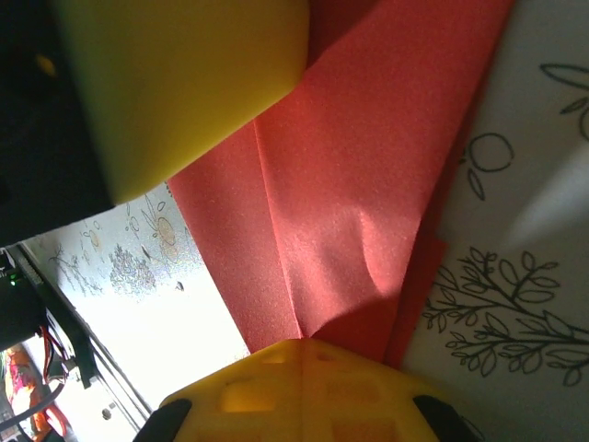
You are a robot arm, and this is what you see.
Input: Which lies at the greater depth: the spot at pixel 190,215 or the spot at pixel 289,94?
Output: The spot at pixel 190,215.
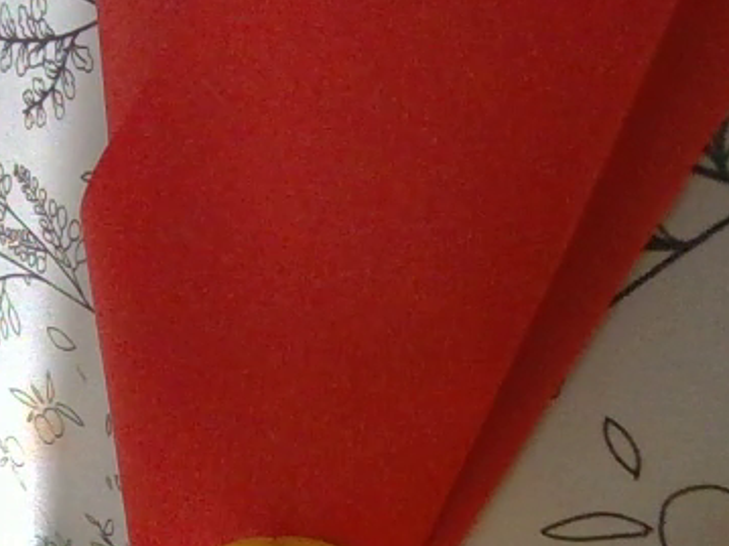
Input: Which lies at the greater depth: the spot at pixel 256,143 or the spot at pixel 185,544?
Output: The spot at pixel 185,544.
